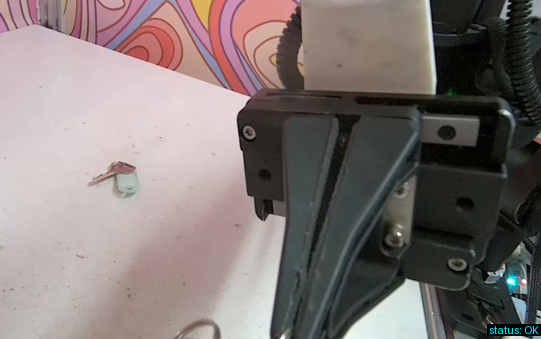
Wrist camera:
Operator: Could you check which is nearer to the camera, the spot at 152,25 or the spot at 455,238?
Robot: The spot at 455,238.
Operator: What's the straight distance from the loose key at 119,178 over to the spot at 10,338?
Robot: Approximately 179 millimeters.
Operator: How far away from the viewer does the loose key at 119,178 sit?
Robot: Somewhere near 384 millimeters.
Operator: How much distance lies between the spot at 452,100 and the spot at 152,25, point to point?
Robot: 692 millimeters or so.
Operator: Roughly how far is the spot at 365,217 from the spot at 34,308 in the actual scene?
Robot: Looks like 254 millimeters.
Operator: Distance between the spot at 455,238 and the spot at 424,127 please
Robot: Somewhere around 43 millimeters.
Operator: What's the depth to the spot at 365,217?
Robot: Somewhere near 120 millimeters.
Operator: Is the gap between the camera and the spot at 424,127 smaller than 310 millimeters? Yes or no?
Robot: Yes
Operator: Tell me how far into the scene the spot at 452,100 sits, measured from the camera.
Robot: Its depth is about 154 millimeters.
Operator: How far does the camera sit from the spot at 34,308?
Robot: That's 255 millimeters.
